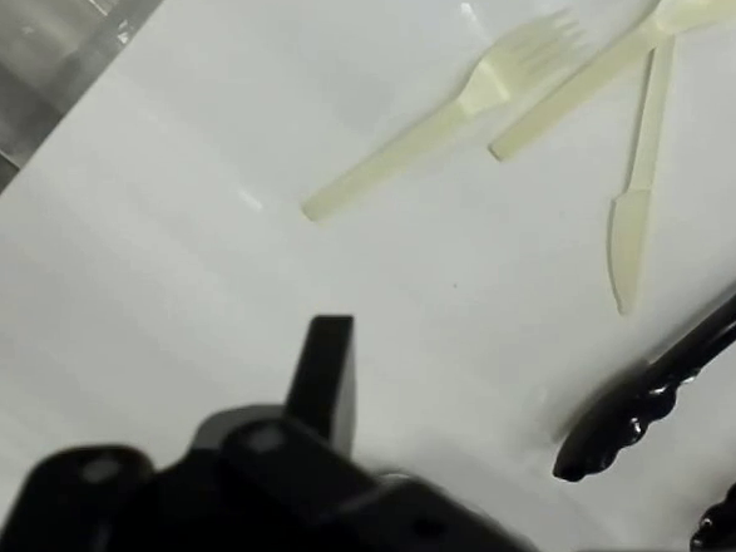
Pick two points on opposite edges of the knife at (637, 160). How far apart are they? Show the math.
True span ≈ 12.3 cm
Endpoints: (617, 300), (655, 47)
Apparent span = √((655 − 617)² + (300 − 47)²) = 256 px
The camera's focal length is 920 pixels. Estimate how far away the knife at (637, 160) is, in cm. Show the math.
Depth = focal length × true span / apparent span = 920 × 12.3 / 256 = 44.2 cm
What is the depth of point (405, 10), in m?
0.398
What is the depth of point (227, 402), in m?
0.468
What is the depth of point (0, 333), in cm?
45.0
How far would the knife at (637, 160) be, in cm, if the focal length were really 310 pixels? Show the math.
Depth = focal length × true span / apparent span = 310 × 12.3 / 256 = 14.9 cm
